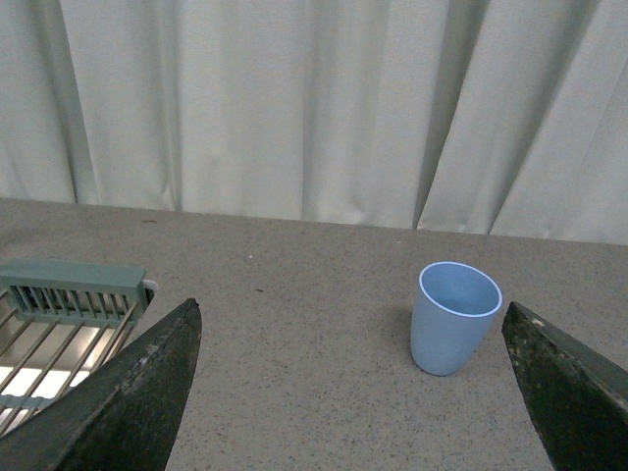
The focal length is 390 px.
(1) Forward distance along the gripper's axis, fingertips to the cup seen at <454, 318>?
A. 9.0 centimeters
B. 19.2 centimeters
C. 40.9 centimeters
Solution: B.
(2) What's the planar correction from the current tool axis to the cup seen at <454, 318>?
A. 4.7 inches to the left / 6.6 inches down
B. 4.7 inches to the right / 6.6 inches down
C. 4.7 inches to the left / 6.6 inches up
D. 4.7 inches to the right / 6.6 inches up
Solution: B.
